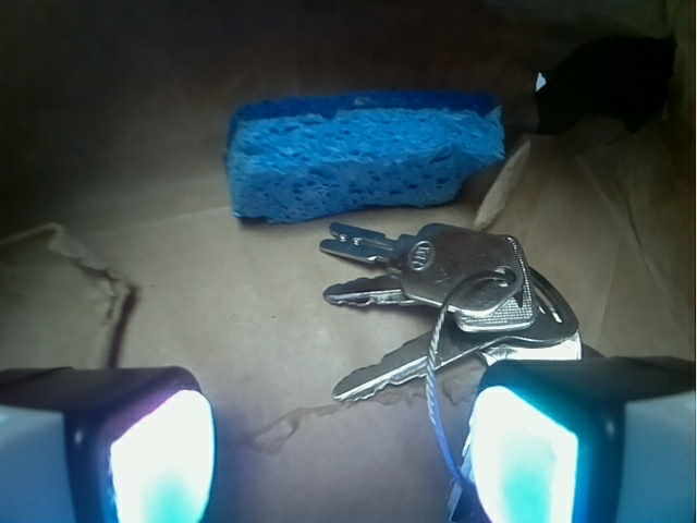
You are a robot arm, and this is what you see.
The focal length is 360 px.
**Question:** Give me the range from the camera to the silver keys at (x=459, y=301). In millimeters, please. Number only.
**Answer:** 84

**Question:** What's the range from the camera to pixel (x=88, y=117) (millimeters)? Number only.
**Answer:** 90

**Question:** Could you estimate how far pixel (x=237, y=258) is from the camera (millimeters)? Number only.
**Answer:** 98

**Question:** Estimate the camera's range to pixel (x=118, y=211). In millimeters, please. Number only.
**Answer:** 98

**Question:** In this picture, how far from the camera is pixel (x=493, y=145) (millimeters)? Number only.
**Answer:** 89

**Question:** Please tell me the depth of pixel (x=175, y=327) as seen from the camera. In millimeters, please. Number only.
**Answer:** 88

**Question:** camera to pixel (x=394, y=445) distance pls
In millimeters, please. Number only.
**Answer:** 80

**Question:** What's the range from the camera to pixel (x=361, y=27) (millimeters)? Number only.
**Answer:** 99

